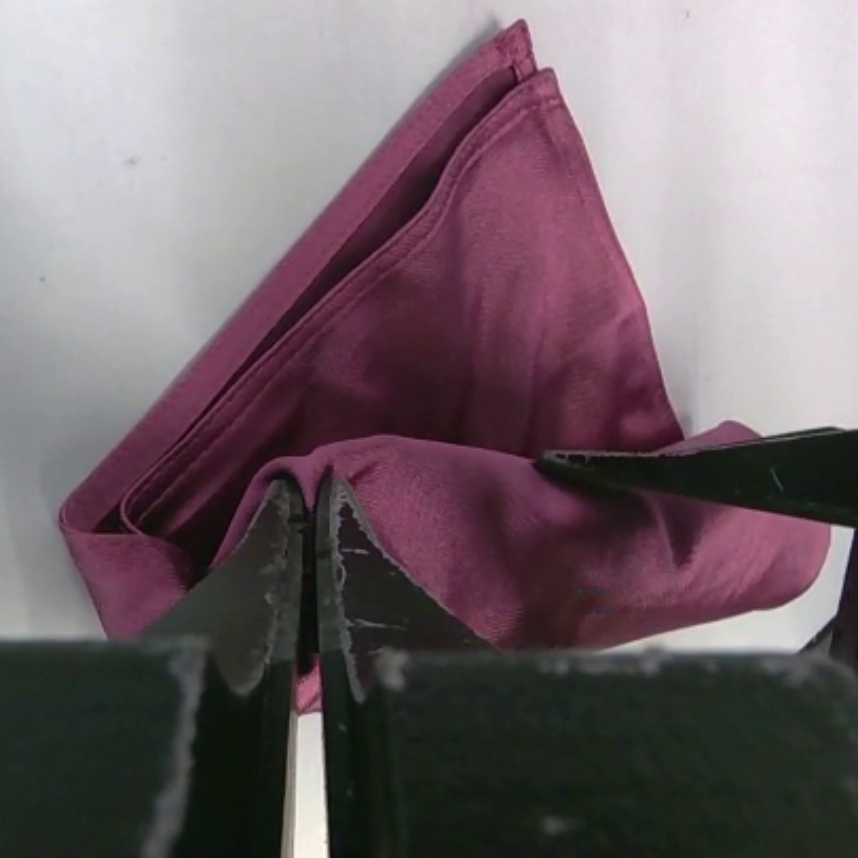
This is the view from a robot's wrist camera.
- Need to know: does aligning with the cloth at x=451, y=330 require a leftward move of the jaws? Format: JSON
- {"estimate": false}
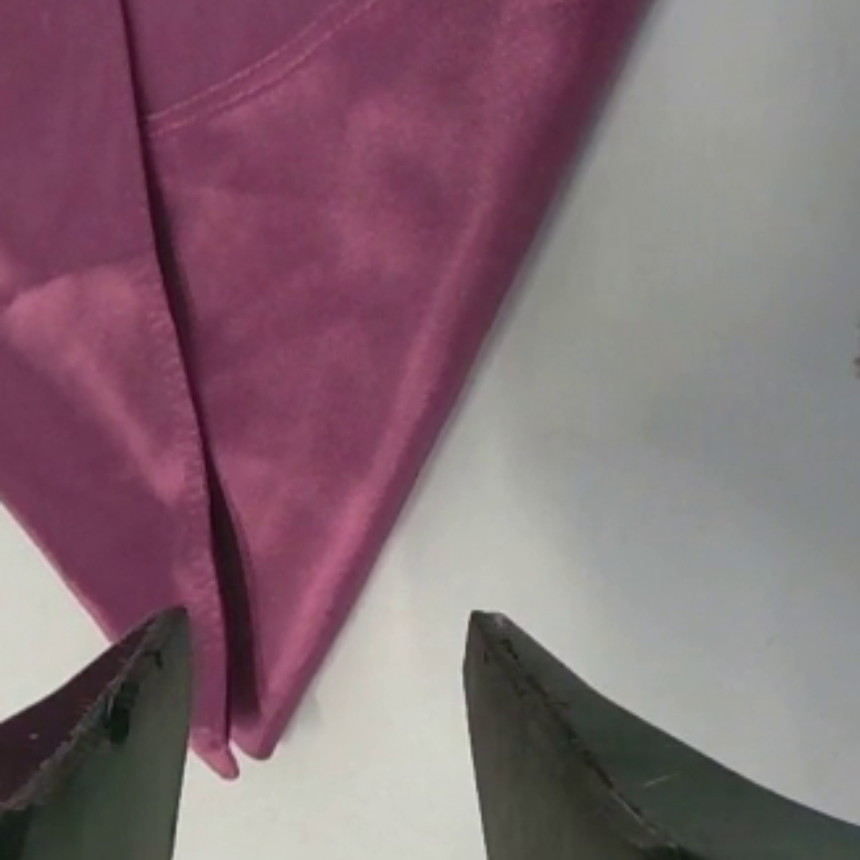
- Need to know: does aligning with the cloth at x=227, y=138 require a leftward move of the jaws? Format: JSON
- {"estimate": true}
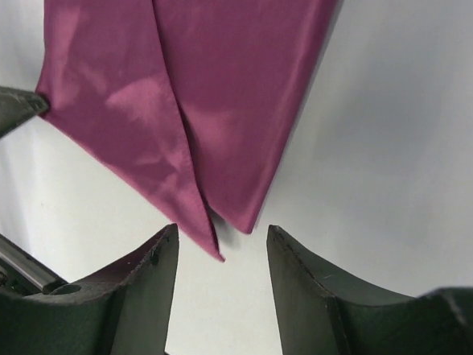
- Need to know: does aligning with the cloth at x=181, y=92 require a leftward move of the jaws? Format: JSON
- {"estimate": true}
